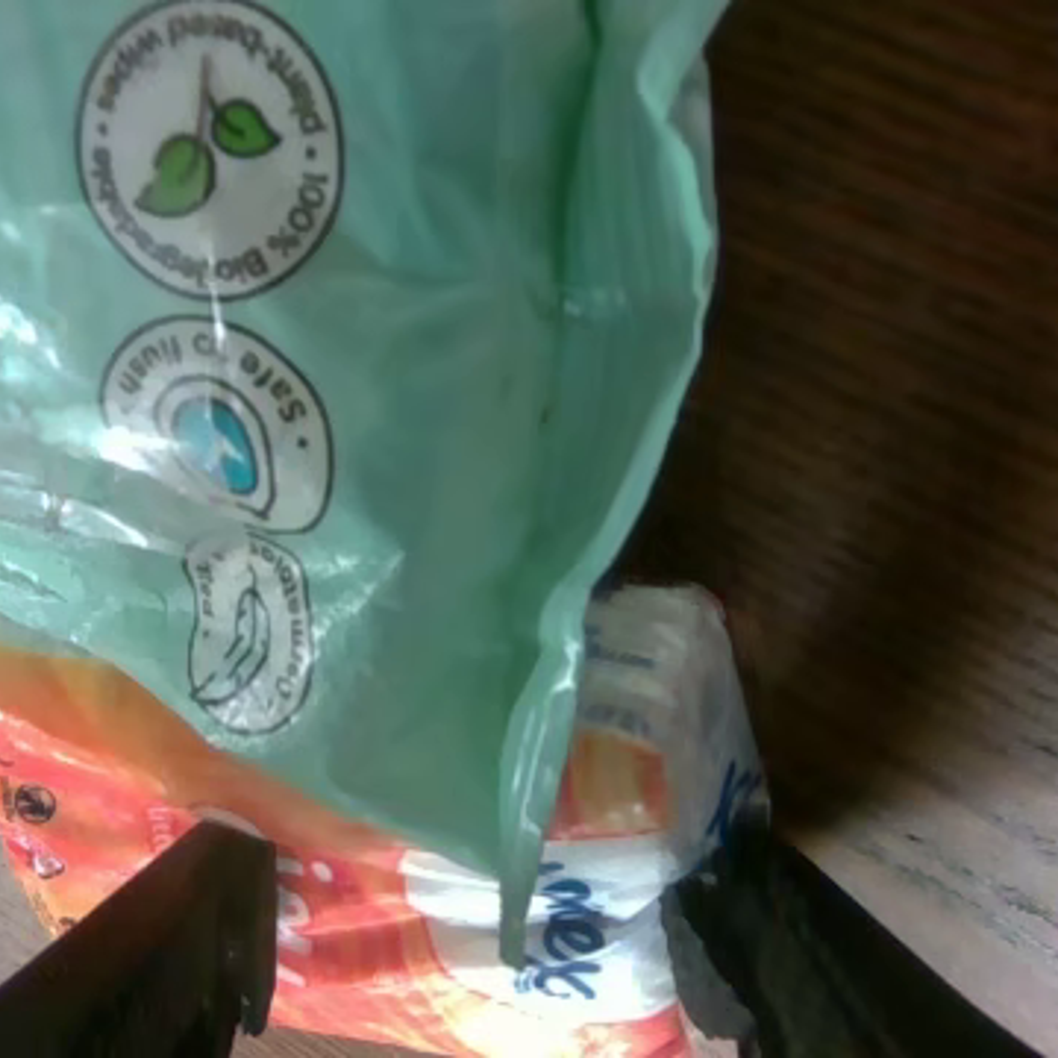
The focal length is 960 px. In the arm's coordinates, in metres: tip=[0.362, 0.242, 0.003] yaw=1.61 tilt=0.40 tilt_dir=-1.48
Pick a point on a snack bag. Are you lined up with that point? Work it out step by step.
Snack bag: pixel (95, 777)
Going straight down, the gripper lands at: (480, 876)
Offset right in the image: about -0.034 m
Offset up in the image: about 0.012 m
Image right, in the arm's axes = (cos(yaw), sin(yaw)) = (cos(1.61), sin(1.61)) = (-0.039, 0.999)
Image up, in the arm's axes = (-sin(yaw), cos(yaw)) = (-0.999, -0.039)
Move = offset right * image right + offset up * image up = -0.034 * (-0.039, 0.999) + 0.012 * (-0.999, -0.039) = (-0.011, -0.034) m
Goal = tip + move = (0.362, 0.242) + (-0.011, -0.034) = (0.351, 0.208) m
Length of the move = sqrt((-0.011)^2 + (-0.034)^2) = 0.036 m
Lined up (within 0.02 m)? 0.036 >= 0.02, so no
